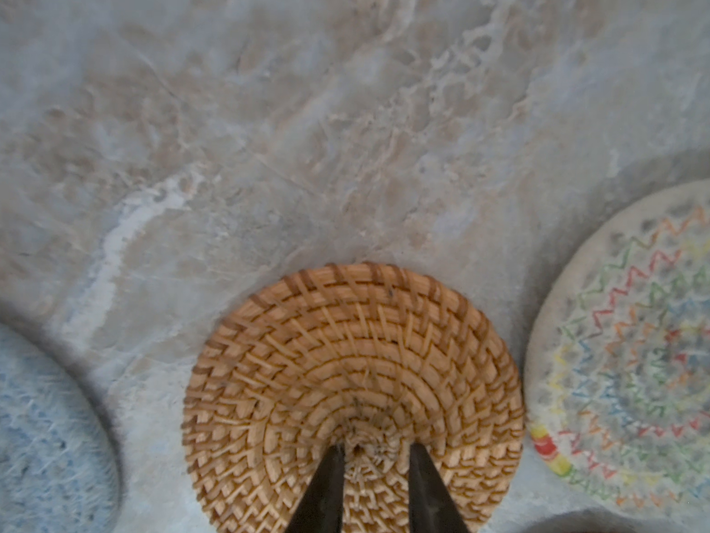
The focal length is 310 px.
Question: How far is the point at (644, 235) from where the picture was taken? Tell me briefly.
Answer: 83 mm, roughly.

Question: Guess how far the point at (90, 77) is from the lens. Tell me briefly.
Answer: I'd say 81 mm.

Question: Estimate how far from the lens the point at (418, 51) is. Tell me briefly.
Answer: Roughly 80 mm from the viewpoint.

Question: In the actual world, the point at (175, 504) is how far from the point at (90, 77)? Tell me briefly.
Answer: ~118 mm

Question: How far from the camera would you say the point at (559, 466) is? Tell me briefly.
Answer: It's 92 mm away.

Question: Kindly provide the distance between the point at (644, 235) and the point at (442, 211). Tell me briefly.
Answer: 59 mm

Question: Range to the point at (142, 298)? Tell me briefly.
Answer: Depth: 90 mm.

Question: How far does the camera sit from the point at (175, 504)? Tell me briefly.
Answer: I'd say 101 mm.

